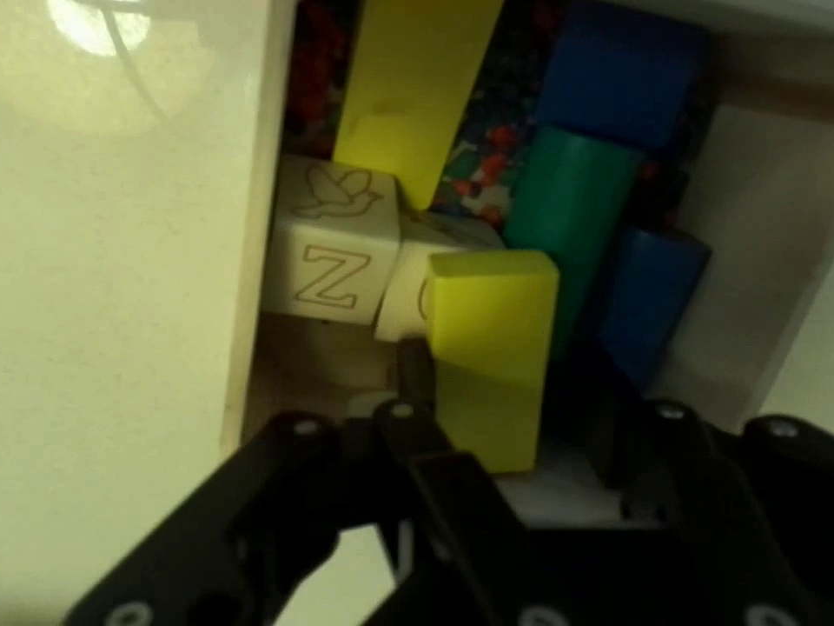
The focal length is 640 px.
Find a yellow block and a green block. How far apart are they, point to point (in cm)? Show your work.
Yellow block: at (486, 347), depth ~ 15.4 cm
Green block: at (572, 199), depth ~ 16.0 cm
Difference in the image plane ~ 4.3 cm
Depth difference = 16.0 - 15.4 = 0.6 cm
Total distance = sqrt(difference in the image plane**2 + depth difference**2) = sqrt(4.3**2 + 0.6**2) = 4.3 cm
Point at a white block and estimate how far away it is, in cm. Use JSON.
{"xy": [334, 262], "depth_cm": 15.1}
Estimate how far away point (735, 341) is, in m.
0.17
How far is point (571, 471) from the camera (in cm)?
18.1
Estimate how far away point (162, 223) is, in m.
0.18
